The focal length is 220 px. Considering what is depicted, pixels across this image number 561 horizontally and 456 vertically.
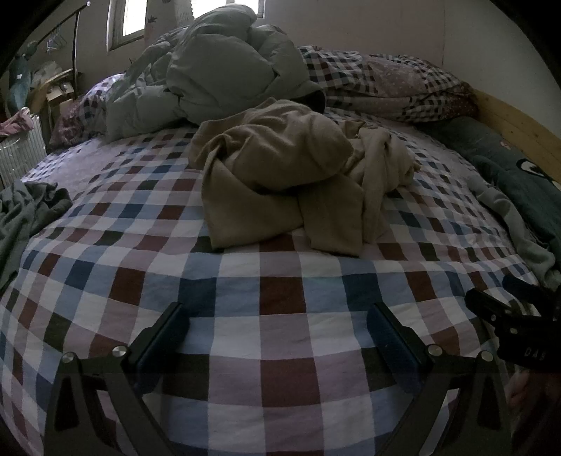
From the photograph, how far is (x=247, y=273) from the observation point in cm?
12.7

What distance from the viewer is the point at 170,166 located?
0.859ft

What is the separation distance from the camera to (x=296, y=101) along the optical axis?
412 mm

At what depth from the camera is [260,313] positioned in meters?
0.107

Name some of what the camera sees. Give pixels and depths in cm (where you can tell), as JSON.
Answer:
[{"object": "grey-green garment", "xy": [25, 214]}, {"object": "checked bed sheet", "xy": [280, 298], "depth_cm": 11.4}, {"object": "grey-green duvet", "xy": [217, 77], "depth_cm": 29.7}, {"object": "crumpled beige garment", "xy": [280, 175], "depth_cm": 14.7}]

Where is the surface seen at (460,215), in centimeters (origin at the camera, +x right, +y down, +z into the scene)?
(27.8, -4.2, 23.5)

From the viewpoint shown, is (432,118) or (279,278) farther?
(432,118)

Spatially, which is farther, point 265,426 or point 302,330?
point 302,330

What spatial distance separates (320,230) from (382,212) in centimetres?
9.0

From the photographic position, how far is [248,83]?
30.7 centimetres

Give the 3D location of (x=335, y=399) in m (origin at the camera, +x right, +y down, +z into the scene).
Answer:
(0.026, 0.067, 0.073)

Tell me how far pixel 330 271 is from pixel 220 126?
0.552ft

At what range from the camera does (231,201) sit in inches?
5.92

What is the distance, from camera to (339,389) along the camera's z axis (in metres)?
0.076

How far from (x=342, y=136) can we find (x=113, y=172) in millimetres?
334

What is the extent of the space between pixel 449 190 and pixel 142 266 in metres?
0.456

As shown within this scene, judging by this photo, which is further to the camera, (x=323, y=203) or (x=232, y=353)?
(x=323, y=203)

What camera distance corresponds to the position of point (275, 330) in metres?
0.100
